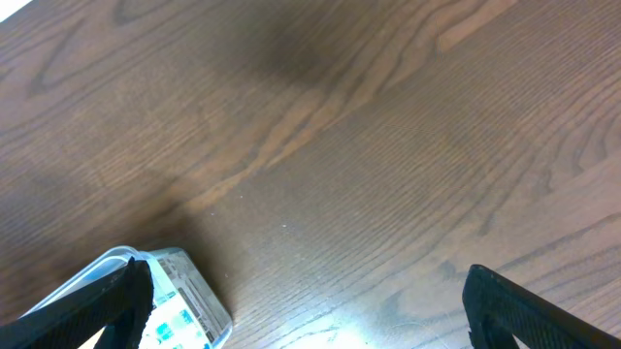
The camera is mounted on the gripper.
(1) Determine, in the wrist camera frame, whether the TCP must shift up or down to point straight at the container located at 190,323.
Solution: down
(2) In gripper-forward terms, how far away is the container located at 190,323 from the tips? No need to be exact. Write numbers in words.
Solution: twelve centimetres
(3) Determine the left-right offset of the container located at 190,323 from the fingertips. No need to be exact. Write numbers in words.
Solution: ten centimetres to the left
